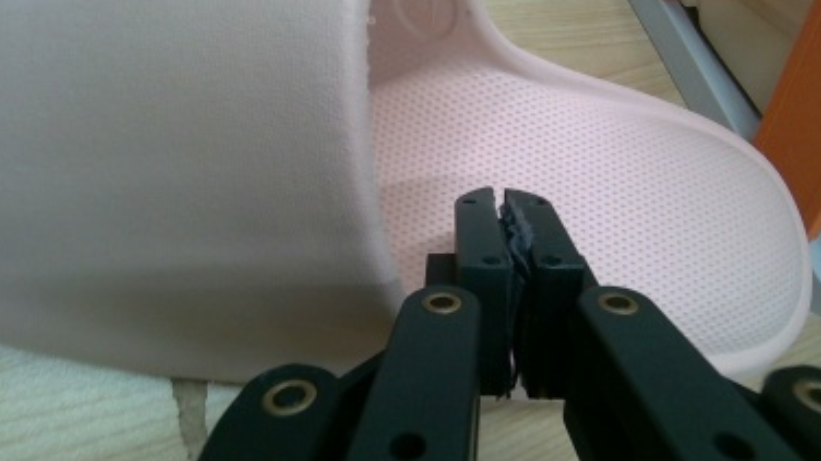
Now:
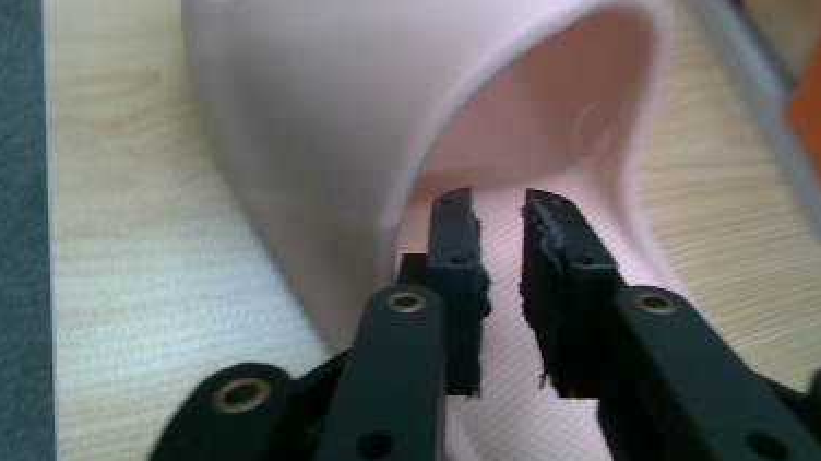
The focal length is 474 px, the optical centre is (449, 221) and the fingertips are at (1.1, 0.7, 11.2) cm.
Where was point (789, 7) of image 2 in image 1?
[752, 22]
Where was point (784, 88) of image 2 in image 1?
[752, 116]
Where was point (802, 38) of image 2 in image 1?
[768, 57]
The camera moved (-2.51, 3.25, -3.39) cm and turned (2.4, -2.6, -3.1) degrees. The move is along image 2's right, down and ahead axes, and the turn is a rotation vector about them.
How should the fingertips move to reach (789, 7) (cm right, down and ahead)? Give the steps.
Same point in image 1: (752, 22)
Lens distortion: small
With the camera's turn undone = (752, 22) rotated by (-2.4, 2.6, 3.1) degrees = (788, 57)
Disparity in y = 57 - 7 = 50 px
Pixels from centre = 57 - 221 = -164 px
Depth = (focal length × move down - pixels from centre × move ahead) / disparity = (474 × 3.25 - (-164) × (-3.39)) / 50 = (1540.5 - 555.96) / 50 = 984.54 / 50 = 19.7 cm
Right of the camera ≈ 14.3 cm
Down from the camera ≈ -9.0 cm
From the fingertips = (right, down, depth) - fingertips = (14.3, -9.0, 19.7) - (1.1, 0.7, 11.2) = (13.2, -9.7, 8.5) cm
Is that point where the fingertips would close? no
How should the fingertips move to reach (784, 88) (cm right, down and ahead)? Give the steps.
Same point in image 1: (752, 116)
Lens distortion: small
With the camera's turn undone = (752, 116) rotated by (-2.4, 2.6, 3.1) degrees = (786, 151)
Disparity in y = 151 - 88 = 63 px
Pixels from centre = 151 - 221 = -70 px
Depth = (focal length × move down - pixels from centre × move ahead) / disparity = (474 × 3.25 - (-70) × (-3.39)) / 63 = (1540.5 - 237.3) / 63 = 1303.2 / 63 = 20.7 cm
Right of the camera ≈ 14.8 cm
Down from the camera ≈ -5.9 cm
From the fingertips = (right, down, depth) - fingertips = (14.8, -5.9, 20.7) - (1.1, 0.7, 11.2) = (13.7, -6.6, 9.5) cm
Is that point where the fingertips would close? no
